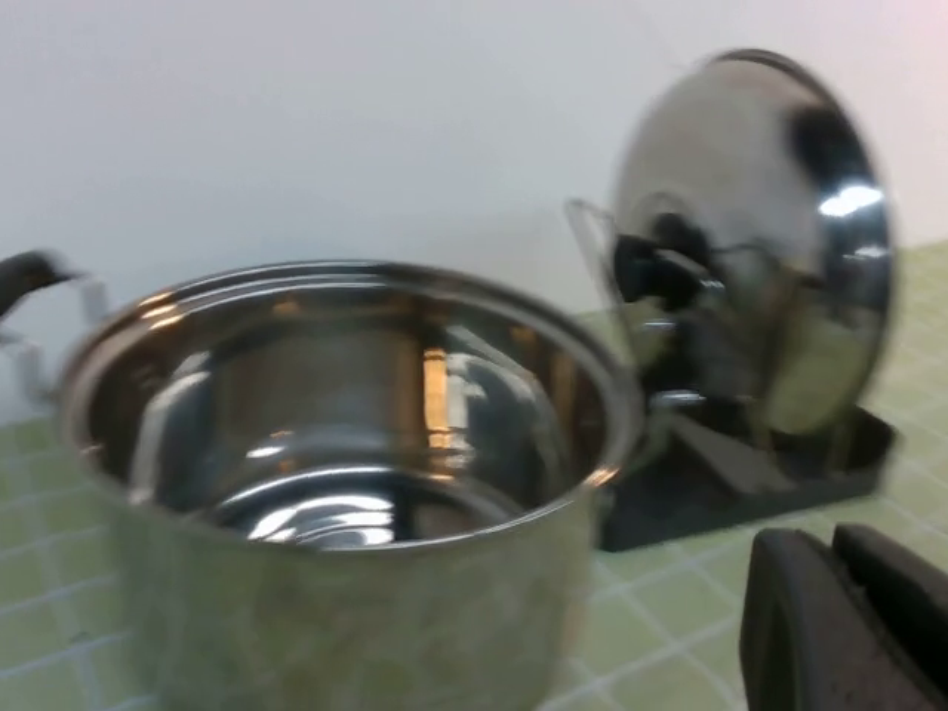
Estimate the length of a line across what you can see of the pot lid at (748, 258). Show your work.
Real size ≈ 12.8 cm
Edges: (675, 319), (869, 159)
Size in the image = √((869 − 675)² + (319 − 159)²) = 251 px
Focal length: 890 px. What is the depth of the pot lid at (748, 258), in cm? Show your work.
Distance = focal length × real size / size in the image = 890 × 12.8 / 251 = 45.4 cm
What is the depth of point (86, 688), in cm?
39.7
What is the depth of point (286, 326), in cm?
48.3
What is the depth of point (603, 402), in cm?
41.5
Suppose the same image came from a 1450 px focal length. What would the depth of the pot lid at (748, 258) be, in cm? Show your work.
Distance = focal length × real size / size in the image = 1450 × 12.8 / 251 = 73.9 cm
